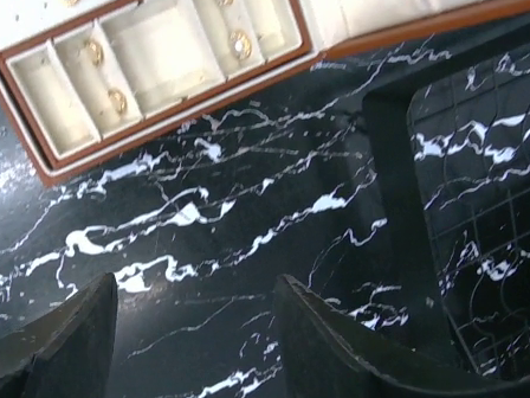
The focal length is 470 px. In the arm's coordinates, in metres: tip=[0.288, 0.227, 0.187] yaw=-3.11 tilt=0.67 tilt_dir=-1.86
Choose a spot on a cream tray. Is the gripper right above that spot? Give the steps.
Cream tray: pixel (107, 38)
Where the gripper would land: (134, 191)
Error right in the picture ≈ -0.017 m
Error up in the picture ≈ 0.090 m
Picture right, in the arm's axes = (cos(yaw), sin(yaw)) = (cos(-3.11), sin(-3.11)) = (-1.000, -0.032)
Picture up, in the arm's axes = (-sin(yaw), cos(yaw)) = (0.032, -1.000)
Move = error right × picture right + error up × picture up = -0.017 × (-1.000, -0.032) + 0.090 × (0.032, -1.000) = (0.020, -0.089) m
New position = tip + move = (0.288, 0.227) + (0.020, -0.089) = (0.308, 0.138) m
Length of the move = √(0.020² + (-0.089)²) = 0.091 m
Lined up (within 0.02 m)? 0.091 ≥ 0.02, so no
